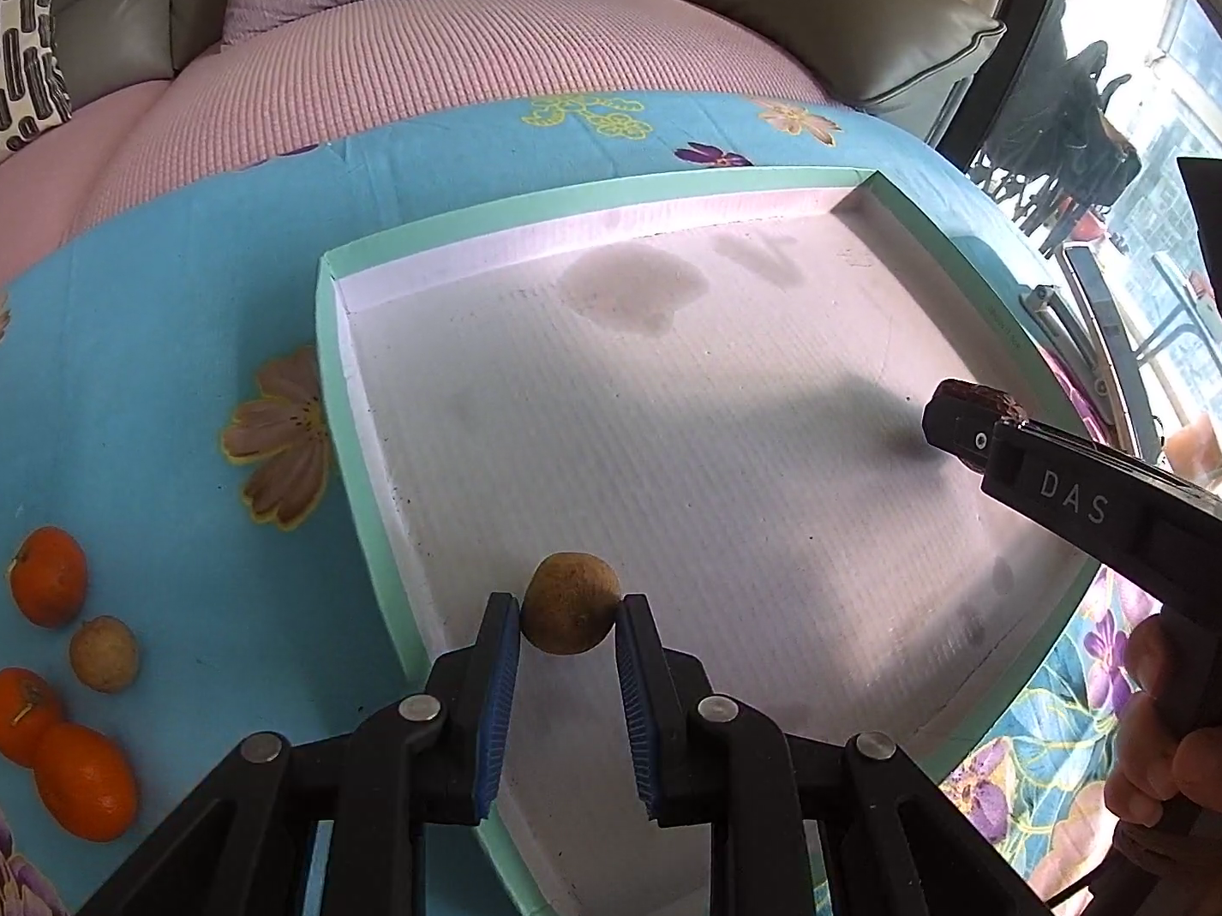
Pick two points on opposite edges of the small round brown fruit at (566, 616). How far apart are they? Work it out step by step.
Real size ≈ 2.6 cm
Edges: (555, 654), (586, 553)
Size in the image = √((586 - 555)² + (654 - 553)²) = 106 px
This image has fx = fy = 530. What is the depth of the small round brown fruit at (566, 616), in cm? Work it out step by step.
Distance from the camera = focal length · real size / size in the image = 530 · 2.6 / 106 = 13.0 cm
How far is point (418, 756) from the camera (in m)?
0.070
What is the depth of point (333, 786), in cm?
6.4
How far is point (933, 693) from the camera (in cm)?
13.5
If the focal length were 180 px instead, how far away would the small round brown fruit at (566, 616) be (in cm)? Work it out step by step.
Distance from the camera = focal length · real size / size in the image = 180 · 2.6 / 106 = 4.4 cm
